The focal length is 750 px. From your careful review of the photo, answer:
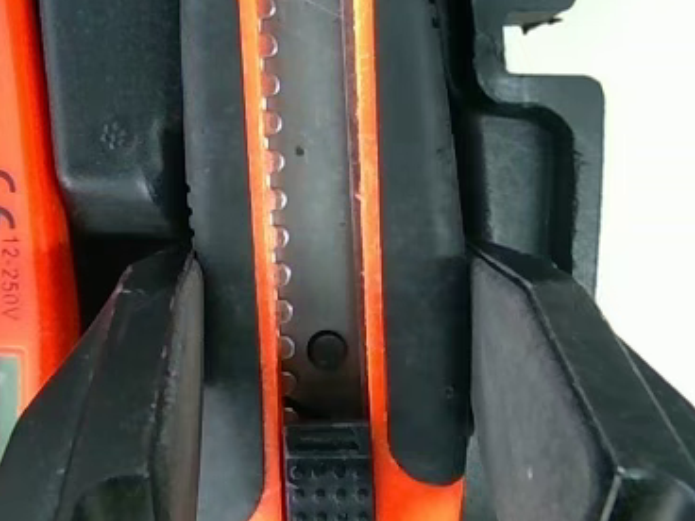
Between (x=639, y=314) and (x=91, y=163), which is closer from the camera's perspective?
(x=91, y=163)

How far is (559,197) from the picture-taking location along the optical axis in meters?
0.101

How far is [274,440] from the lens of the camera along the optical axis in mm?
102

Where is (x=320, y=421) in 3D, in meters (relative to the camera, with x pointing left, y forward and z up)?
(0.004, 0.103, -0.022)

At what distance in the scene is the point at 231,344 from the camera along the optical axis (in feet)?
0.332

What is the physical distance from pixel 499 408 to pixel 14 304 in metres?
0.061

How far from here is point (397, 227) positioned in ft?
0.334

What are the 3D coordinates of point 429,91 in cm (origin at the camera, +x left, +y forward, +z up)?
(-1.1, 10.2, 2.3)

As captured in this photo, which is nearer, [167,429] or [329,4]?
[167,429]

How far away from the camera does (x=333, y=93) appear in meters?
0.101

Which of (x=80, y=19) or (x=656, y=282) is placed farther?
(x=656, y=282)

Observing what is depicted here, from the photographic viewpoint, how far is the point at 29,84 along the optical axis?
0.092 metres

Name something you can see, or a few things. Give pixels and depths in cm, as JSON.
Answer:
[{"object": "orange utility knife", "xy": [308, 148], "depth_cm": 10.1}]

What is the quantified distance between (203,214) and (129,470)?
4.5 cm

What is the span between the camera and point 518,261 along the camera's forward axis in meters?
0.099

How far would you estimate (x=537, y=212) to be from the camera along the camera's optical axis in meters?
0.102

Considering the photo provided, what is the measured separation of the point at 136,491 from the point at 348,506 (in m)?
0.048

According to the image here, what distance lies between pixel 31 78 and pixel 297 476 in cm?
6.4
